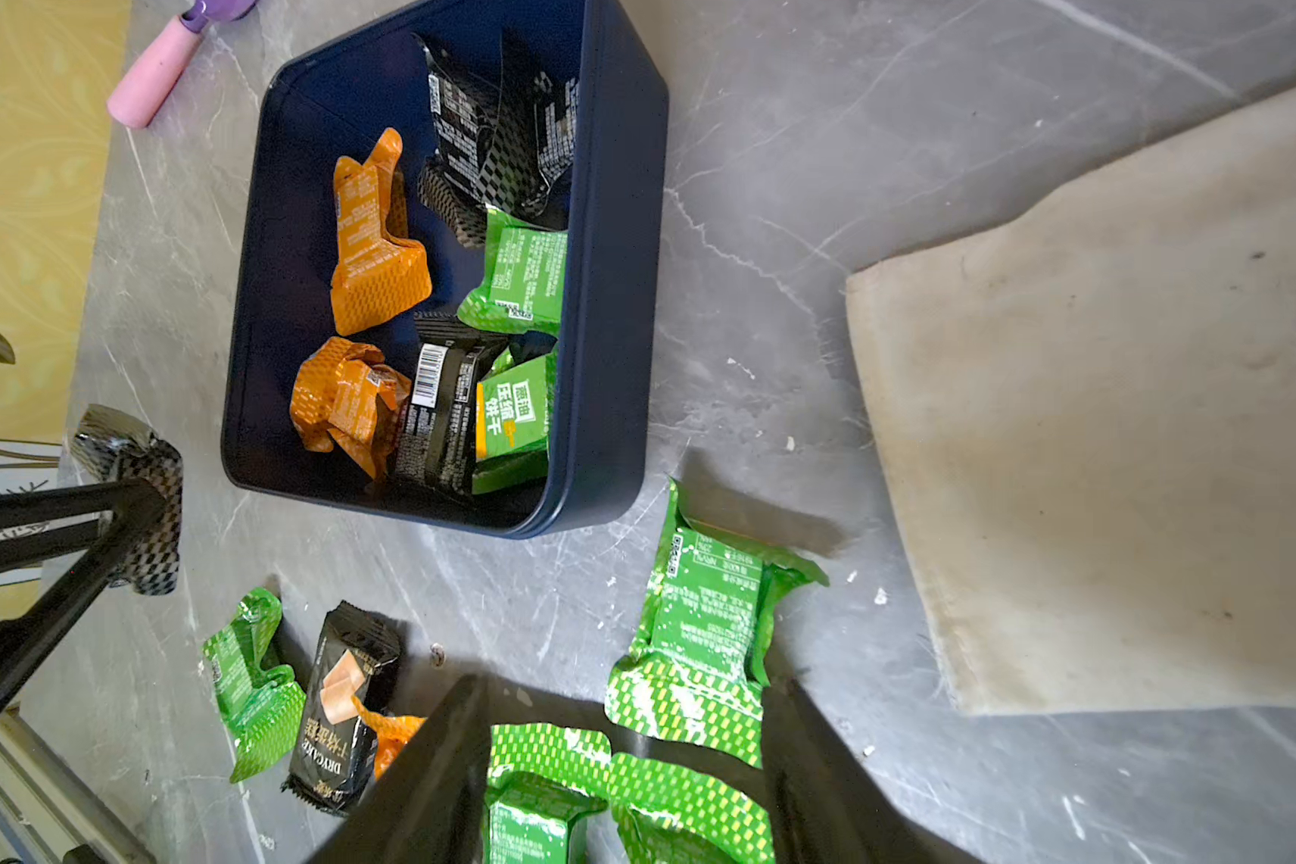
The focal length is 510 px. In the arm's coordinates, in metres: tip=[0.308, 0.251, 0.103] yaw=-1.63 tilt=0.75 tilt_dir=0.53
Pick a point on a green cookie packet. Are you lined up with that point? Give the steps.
Green cookie packet: at (689, 679)
Where the gripper would land if it went straight down: (731, 613)
Gap right in the picture ≈ -0.017 m
Gap up in the picture ≈ -0.023 m
Picture right, in the arm's axes = (cos(yaw), sin(yaw)) = (cos(-1.63), sin(-1.63)) = (-0.059, -0.998)
Picture up, in the arm's axes = (-sin(yaw), cos(yaw)) = (0.998, -0.059)
Move = gap right · picture right + gap up · picture up = -0.017 · (-0.059, -0.998) + (-0.023) · (0.998, -0.059) = (-0.022, 0.018) m
Target = tip + move = (0.308, 0.251) + (-0.022, 0.018) = (0.286, 0.269) m
Length of the move = √((-0.022)² + 0.018²) = 0.028 m
Lined up (within 0.02 m)? 0.028 ≥ 0.02, so no
